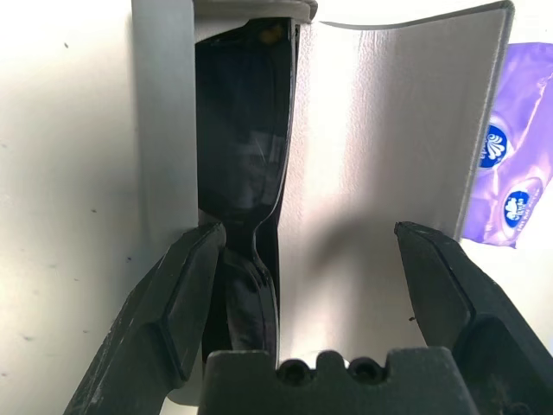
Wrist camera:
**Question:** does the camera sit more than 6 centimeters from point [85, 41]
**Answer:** yes

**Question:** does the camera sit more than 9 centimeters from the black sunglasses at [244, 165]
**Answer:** yes

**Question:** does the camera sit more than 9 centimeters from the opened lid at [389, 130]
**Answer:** yes

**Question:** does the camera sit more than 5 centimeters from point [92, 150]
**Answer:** yes

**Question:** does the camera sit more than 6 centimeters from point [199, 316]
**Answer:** yes

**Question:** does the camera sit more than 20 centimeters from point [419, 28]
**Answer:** no

